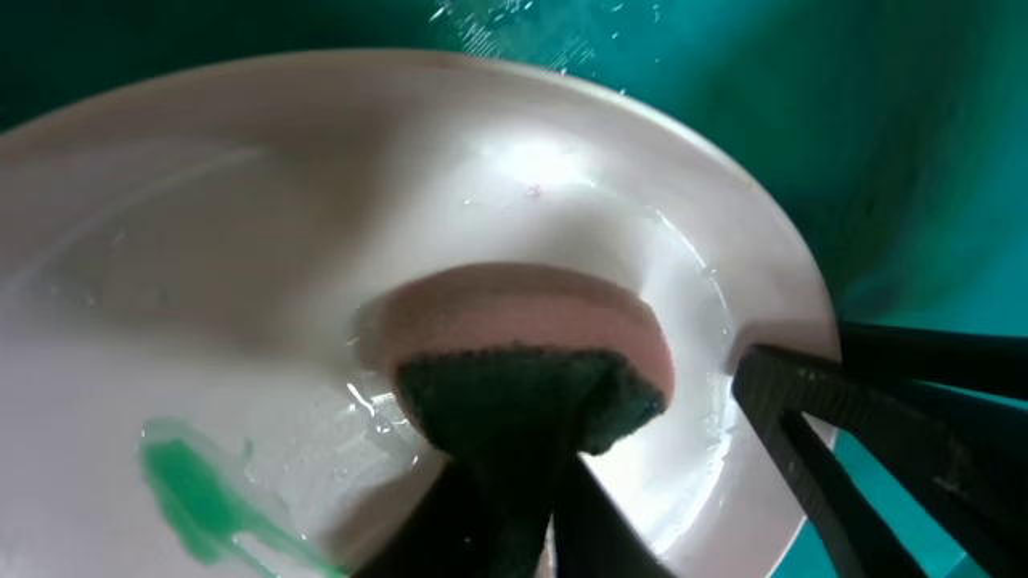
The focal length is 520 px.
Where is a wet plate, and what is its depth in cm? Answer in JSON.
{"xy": [241, 241], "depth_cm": 8.6}
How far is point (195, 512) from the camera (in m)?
0.108
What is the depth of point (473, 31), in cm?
8.3
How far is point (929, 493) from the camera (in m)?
0.081
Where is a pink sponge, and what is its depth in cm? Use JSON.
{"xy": [530, 336], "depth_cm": 9.7}
